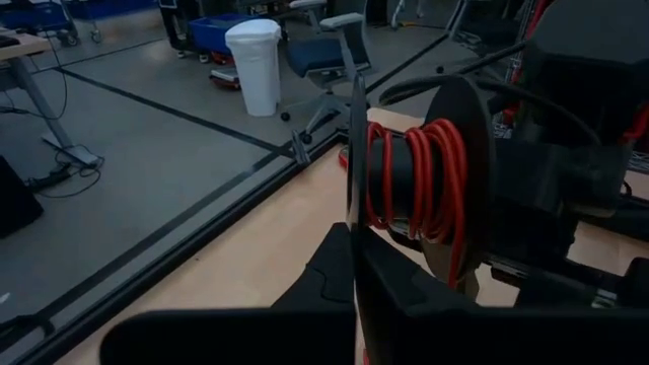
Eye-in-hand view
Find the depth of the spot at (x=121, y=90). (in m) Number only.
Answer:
3.201
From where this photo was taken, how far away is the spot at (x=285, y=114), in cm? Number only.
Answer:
251.5
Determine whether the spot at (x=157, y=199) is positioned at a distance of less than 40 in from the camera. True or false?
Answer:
false
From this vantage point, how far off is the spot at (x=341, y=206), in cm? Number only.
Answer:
52.2
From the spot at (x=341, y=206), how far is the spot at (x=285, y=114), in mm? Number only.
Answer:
2103
